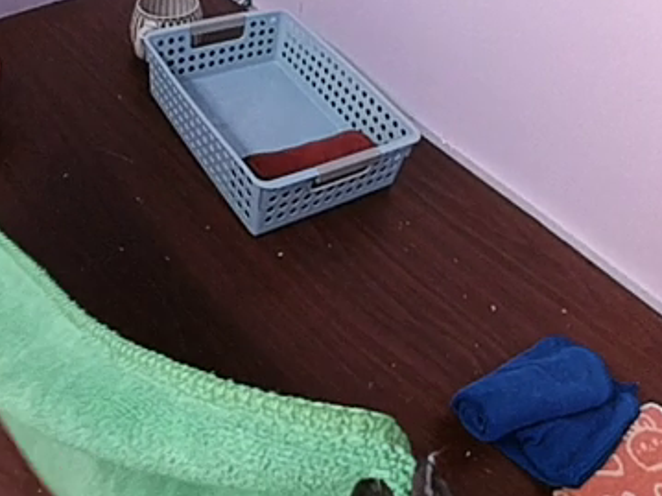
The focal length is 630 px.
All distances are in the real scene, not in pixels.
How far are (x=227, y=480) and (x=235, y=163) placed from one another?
510 millimetres

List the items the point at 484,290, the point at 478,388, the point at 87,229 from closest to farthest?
1. the point at 478,388
2. the point at 87,229
3. the point at 484,290

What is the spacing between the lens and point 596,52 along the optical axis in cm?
61.5

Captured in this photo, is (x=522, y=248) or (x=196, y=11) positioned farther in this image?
(x=196, y=11)

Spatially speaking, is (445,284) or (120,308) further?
(445,284)

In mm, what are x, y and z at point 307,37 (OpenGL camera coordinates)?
(-34, 273, -785)

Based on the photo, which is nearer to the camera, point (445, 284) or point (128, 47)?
point (445, 284)

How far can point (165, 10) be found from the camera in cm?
79.9

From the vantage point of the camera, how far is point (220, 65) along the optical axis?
0.793 metres

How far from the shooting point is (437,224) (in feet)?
2.308

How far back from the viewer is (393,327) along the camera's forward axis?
0.597 m

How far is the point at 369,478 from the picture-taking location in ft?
0.316

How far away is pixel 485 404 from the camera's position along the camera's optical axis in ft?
1.607

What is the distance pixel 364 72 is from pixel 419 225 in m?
0.291

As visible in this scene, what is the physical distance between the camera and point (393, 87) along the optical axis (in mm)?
844

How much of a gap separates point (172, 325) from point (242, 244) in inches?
4.70

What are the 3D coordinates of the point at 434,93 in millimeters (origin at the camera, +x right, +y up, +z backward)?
(136, 204, -800)

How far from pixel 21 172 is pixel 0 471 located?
13.17 inches

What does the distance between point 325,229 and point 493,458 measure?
29.2 centimetres

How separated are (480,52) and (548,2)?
0.116 metres

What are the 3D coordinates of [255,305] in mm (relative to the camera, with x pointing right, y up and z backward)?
(-71, -54, -584)

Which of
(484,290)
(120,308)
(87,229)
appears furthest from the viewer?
(484,290)

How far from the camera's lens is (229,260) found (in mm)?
613
